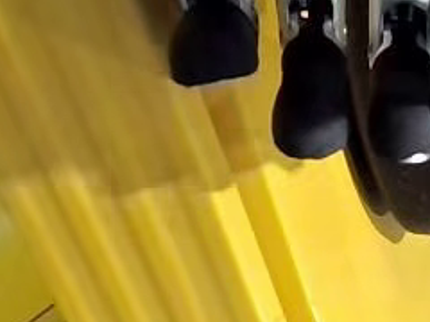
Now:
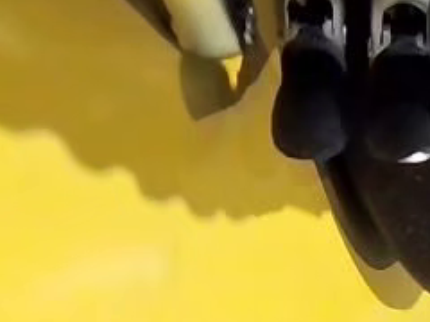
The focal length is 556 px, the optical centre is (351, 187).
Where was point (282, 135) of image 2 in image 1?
on the gripper
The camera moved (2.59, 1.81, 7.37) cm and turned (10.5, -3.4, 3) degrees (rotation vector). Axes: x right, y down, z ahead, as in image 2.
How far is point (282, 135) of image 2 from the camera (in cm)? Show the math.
Match in image 1: it moves with the camera, so can't triangulate
Depth ≈ 7.3 cm
